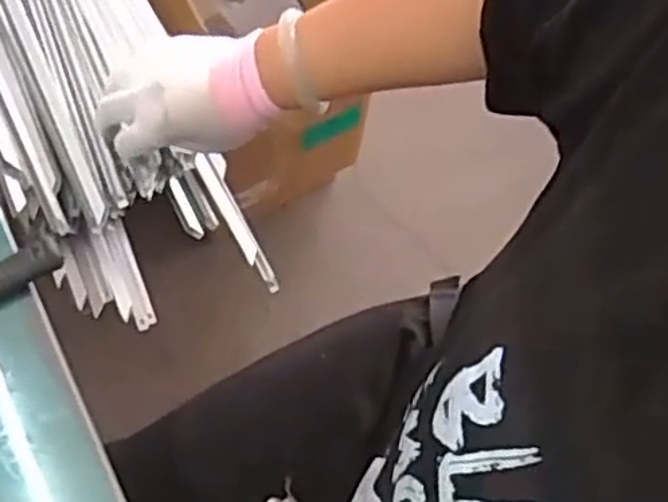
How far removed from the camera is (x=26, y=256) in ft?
1.62

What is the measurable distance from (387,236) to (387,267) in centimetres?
5.6

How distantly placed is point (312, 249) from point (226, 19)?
0.40 meters

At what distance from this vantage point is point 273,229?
1.29 metres

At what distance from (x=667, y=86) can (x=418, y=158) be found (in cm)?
104.8

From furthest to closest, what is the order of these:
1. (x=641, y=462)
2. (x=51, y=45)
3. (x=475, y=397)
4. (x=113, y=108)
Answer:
(x=51, y=45) → (x=113, y=108) → (x=475, y=397) → (x=641, y=462)

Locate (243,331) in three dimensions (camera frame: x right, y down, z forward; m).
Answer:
(-0.148, 0.132, 1.297)

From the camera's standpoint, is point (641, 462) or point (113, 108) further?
point (113, 108)

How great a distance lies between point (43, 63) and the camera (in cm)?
68.1

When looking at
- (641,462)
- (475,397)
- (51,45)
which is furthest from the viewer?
(51,45)

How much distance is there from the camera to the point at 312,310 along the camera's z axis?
4.465ft

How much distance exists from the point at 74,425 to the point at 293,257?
0.44 meters

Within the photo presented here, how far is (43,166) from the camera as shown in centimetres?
64.5

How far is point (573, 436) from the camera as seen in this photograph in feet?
0.94

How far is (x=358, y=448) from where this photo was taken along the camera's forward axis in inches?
23.14

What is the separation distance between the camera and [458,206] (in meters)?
1.39

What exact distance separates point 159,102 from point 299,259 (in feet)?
2.46

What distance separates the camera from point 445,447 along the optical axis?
0.31m

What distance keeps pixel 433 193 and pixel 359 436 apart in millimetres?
816

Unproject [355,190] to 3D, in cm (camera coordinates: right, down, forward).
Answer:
(3.1, -9.5, 131.6)

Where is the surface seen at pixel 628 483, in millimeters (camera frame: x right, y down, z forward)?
(96, 77, 277)

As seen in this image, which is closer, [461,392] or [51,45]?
[461,392]
